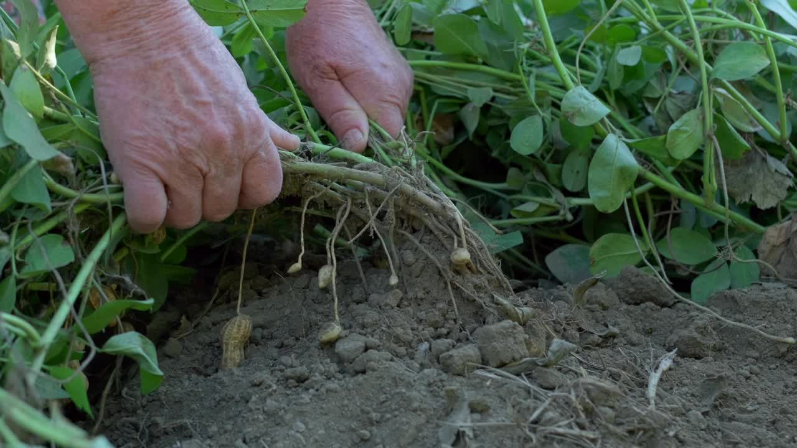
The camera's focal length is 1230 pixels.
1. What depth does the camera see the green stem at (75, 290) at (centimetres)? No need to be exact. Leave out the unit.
60
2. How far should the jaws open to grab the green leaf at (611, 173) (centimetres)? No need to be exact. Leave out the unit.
3
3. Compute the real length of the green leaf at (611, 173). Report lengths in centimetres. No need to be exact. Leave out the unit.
5
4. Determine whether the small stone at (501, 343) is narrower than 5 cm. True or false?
True
